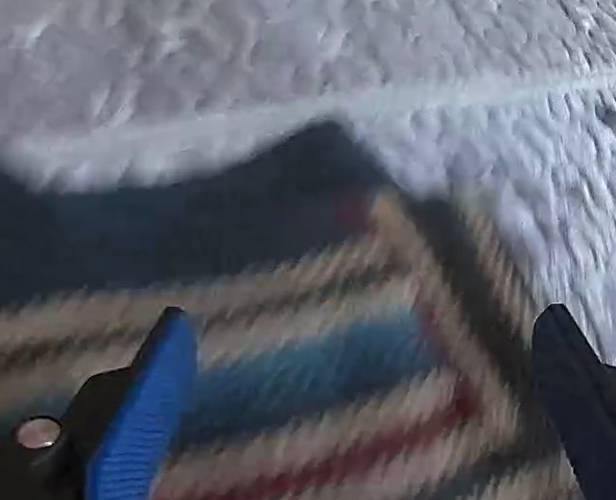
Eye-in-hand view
Q1. From the camera, how far is the spot at pixel (x=367, y=30)?
A1. About 32.9 cm.

Q2. From the camera, how far is the spot at pixel (x=153, y=59)?
A2. About 29.4 cm.

Q3. From the camera, how far is the spot at pixel (x=235, y=24)?
A3. About 31.1 cm.

Q4. From the camera, how far is the spot at pixel (x=68, y=154)?
A4. About 26.4 cm.

Q5. From the camera, how far is the spot at pixel (x=86, y=88)?
A5. About 28.0 cm.

Q6. From the camera, how far is the spot at pixel (x=362, y=227)?
A6. About 26.7 cm.

Q7. Does the spot at pixel (x=62, y=7) fall at a range of less than 20 cm from the camera? Write 1 for yes and 0 for no.
A7. 0

Q8. How far is the spot at pixel (x=367, y=30) from the spot at pixel (x=235, y=24)?
A8. About 7.9 cm.

